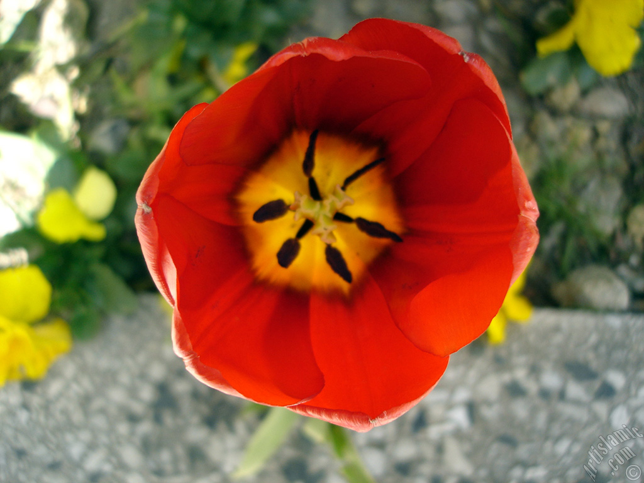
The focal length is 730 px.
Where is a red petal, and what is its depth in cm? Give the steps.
Location: (459, 233)
Edge pixels: (432, 352), (486, 107)
Span in the image = sqrt((486 - 432)**2 + (352 - 107)**2) = 251 px
Real span ~ 4.4 cm
Depth = focal length * real span / span in the image = 730 * 4.4 / 251 = 12.8 cm
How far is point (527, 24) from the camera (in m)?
0.192
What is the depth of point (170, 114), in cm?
18.3
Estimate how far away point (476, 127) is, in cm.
12.5
